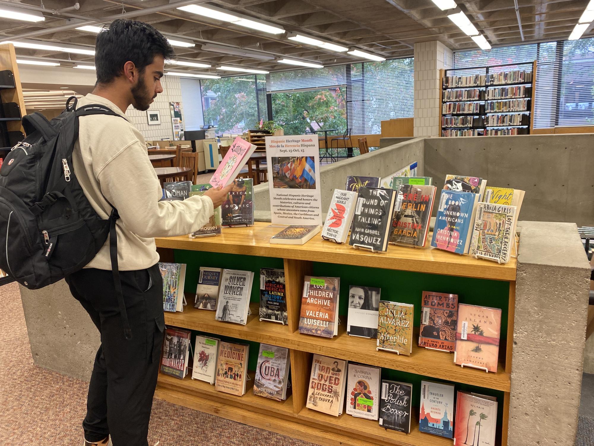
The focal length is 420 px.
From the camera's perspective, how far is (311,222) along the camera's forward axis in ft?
6.41

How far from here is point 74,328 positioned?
2.51 m

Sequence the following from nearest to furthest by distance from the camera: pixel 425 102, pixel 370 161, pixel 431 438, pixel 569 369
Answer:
pixel 569 369
pixel 431 438
pixel 370 161
pixel 425 102

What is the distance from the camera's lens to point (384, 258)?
1.55 meters

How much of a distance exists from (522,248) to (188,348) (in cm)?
168

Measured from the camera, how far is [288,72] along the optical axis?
50.1 ft

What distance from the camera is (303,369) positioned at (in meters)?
1.95

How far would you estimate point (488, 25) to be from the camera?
9.17m

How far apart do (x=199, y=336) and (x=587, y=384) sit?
8.47 feet

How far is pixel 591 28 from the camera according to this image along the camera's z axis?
1009 cm

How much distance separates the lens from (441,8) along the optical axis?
6.39 m

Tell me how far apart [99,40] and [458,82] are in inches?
367

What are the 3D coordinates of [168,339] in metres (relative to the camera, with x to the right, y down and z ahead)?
(-0.71, 0.64, 2.32)

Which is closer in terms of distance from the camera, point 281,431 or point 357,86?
point 281,431

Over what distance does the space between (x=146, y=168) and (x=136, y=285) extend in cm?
39

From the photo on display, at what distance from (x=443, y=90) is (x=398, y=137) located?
2.18m

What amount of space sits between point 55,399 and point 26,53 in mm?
9390

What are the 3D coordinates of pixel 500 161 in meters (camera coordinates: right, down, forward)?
(3.25, -0.98, 6.77)

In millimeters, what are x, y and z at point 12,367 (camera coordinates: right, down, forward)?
(-1878, 956, 2803)

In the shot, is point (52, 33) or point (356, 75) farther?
point (356, 75)

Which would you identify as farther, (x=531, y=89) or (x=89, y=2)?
(x=531, y=89)

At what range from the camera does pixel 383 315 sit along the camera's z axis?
5.60 ft

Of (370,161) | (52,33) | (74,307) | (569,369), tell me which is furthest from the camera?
(52,33)
